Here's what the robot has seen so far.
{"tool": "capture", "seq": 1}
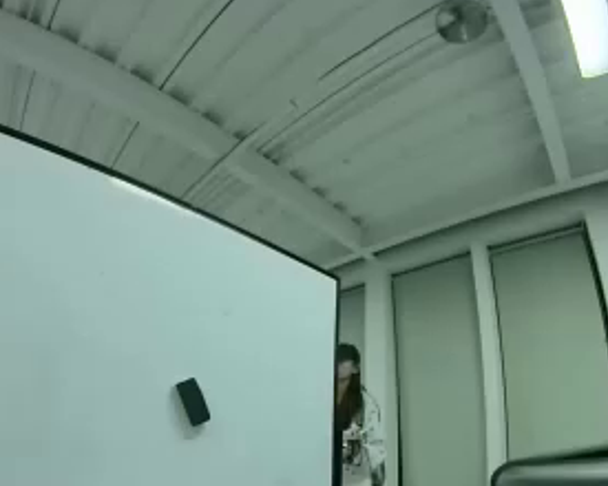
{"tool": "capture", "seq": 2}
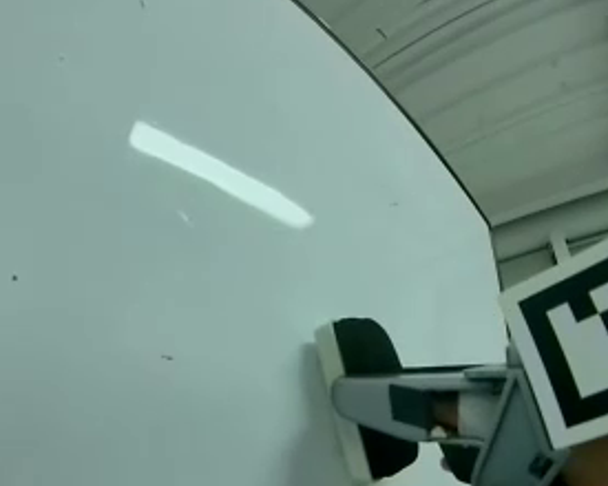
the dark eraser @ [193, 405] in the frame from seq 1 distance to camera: 25.3 inches.
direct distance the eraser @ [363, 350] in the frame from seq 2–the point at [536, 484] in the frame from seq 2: 5.3 inches.
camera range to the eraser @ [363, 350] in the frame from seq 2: 8.2 inches.
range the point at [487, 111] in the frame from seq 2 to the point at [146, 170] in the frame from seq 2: 73.5 inches.
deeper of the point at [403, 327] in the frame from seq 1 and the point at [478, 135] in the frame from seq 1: The point at [403, 327] in the frame from seq 1.
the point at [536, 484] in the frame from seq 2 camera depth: 3.3 inches.
